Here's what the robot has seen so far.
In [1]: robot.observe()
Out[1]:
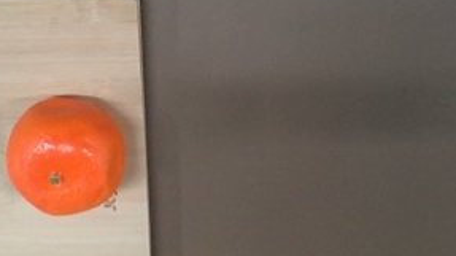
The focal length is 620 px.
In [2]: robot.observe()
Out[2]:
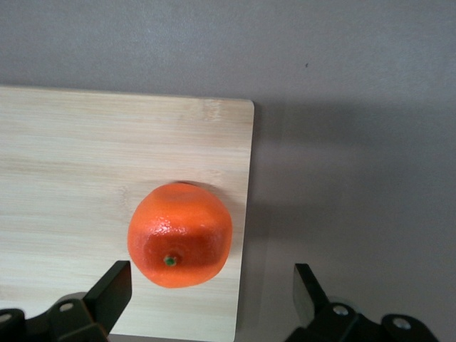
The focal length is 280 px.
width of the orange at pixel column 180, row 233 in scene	7 cm.
